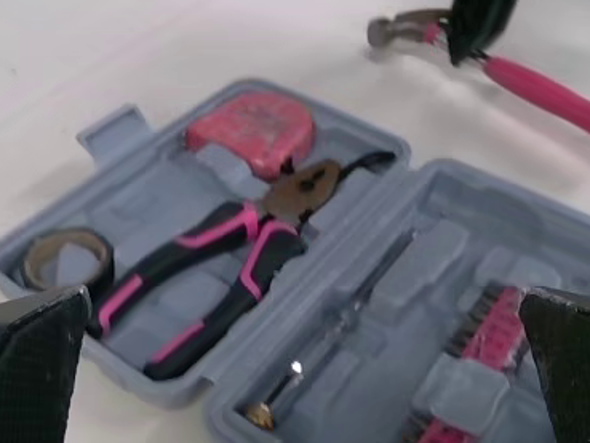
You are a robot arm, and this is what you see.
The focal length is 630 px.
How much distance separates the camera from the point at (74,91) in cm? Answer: 40.9
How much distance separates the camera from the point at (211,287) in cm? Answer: 28.1
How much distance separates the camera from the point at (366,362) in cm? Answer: 25.9
